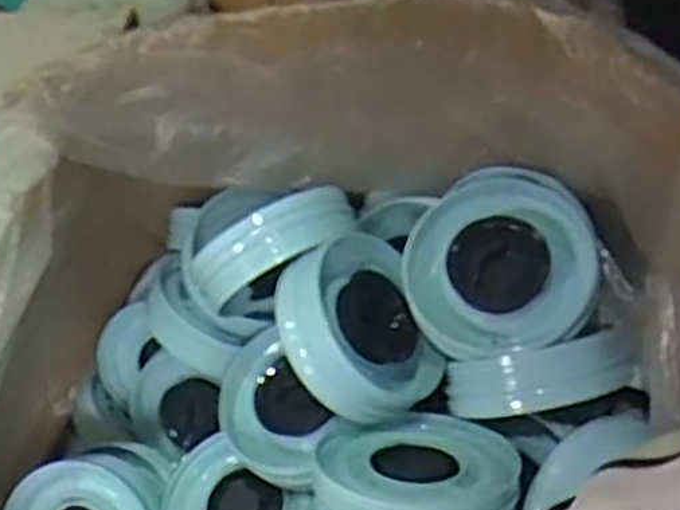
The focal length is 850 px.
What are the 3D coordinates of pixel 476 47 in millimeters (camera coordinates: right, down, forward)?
(99, -150, 620)

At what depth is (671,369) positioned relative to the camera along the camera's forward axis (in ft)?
1.63

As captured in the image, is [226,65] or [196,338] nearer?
[226,65]

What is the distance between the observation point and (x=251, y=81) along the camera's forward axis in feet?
2.03

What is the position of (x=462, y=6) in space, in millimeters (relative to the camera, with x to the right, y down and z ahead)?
(83, -169, 580)

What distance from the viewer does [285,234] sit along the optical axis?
2.063 ft

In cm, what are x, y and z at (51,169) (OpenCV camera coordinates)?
(-19.4, -5.7, 56.3)

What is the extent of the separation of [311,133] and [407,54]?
0.12 meters

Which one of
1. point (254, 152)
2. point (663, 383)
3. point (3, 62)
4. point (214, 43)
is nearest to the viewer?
point (663, 383)

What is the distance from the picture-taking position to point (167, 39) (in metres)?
0.58

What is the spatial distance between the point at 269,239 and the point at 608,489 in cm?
44.4

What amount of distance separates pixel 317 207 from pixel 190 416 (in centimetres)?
27.6

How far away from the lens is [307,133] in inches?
27.33

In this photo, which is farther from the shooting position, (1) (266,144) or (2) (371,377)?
(1) (266,144)

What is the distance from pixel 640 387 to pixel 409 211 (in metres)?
0.23

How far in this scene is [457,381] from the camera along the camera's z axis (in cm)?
62.0

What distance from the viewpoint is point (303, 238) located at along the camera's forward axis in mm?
632

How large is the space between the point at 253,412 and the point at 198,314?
11.9 centimetres

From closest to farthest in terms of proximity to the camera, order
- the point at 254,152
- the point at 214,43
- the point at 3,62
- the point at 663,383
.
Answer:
the point at 663,383, the point at 214,43, the point at 254,152, the point at 3,62

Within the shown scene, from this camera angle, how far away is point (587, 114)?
0.58 metres

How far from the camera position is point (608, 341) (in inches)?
22.94

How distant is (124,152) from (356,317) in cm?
20.9

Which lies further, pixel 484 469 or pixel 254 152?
pixel 254 152
